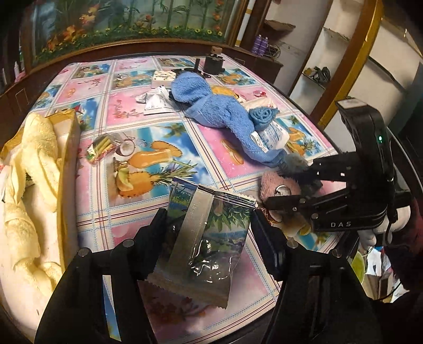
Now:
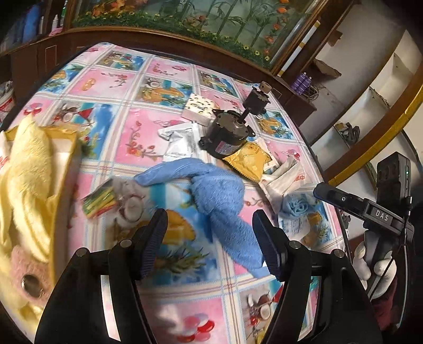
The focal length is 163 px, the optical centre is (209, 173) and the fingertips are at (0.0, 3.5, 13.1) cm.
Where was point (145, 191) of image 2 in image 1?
[134, 135]
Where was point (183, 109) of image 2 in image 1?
[151, 82]
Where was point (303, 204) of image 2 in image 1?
[266, 110]
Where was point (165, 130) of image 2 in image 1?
[140, 96]
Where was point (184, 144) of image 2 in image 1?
[157, 99]
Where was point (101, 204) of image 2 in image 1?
[101, 148]
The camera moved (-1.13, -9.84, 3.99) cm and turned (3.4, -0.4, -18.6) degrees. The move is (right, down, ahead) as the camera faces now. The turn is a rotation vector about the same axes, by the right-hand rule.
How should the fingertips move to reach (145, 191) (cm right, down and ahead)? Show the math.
In image 1: (134, 135)
Lens distortion: too large to triangulate
Depth by eye ≈ 18.5 cm
Right of the camera ≈ -7.7 cm
Down from the camera ≈ 2.2 cm
From the fingertips = (right, down, depth) − fingertips = (-7.7, 2.2, 18.5) − (0.0, 3.5, 13.1) = (-7.7, -1.3, 5.4) cm
Between the fingers? no
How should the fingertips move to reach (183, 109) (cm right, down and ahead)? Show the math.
In image 1: (151, 82)
Lens distortion: too large to triangulate
Depth by eye ≈ 30.4 cm
Right of the camera ≈ -5.3 cm
Down from the camera ≈ -12.6 cm
From the fingertips = (right, down, depth) − fingertips = (-5.3, -12.6, 30.4) − (0.0, 3.5, 13.1) = (-5.3, -16.1, 17.3) cm
Between the fingers? no
